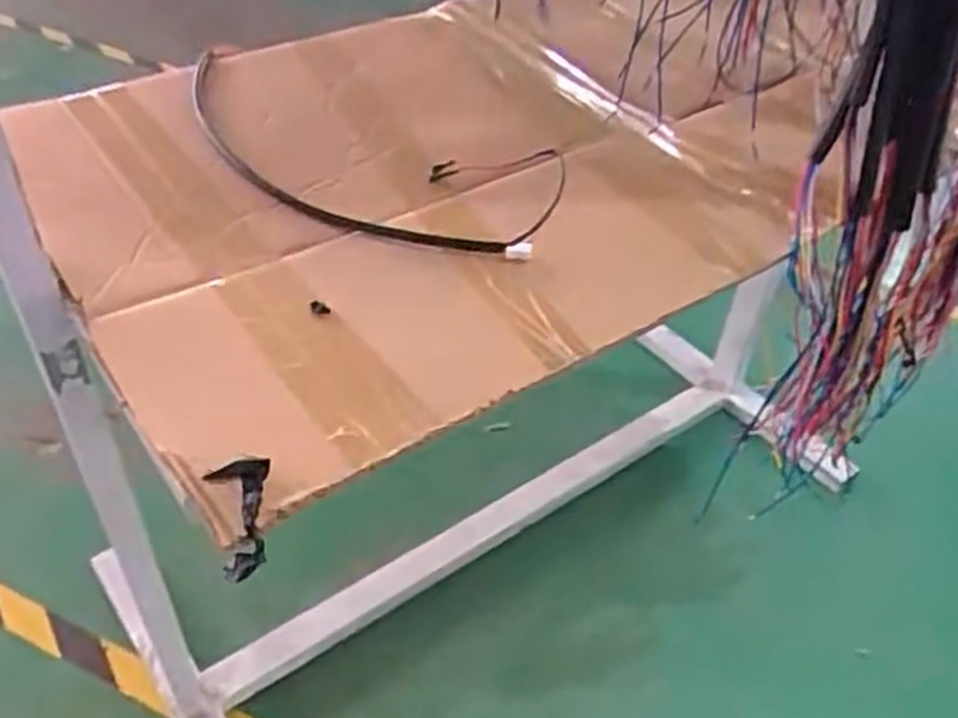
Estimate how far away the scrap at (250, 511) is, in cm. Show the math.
Endpoints: (236, 459), (236, 583)
Real size ≈ 6.7 cm
Size in pixels = 583 - 459 = 124 px
Focal length ≈ 860 px
Distance = focal length * real size / size in pixels = 860 * 6.7 / 124 = 46.5 cm
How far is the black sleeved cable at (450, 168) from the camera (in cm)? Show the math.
Endpoints: (191, 103), (554, 212)
Real size ≈ 31.0 cm
Size in pixels = sqrt((554 - 191)^2 + (212 - 103)^2) = 379 px
Distance = focal length * real size / size in pixels = 860 * 31.0 / 379 = 70.3 cm
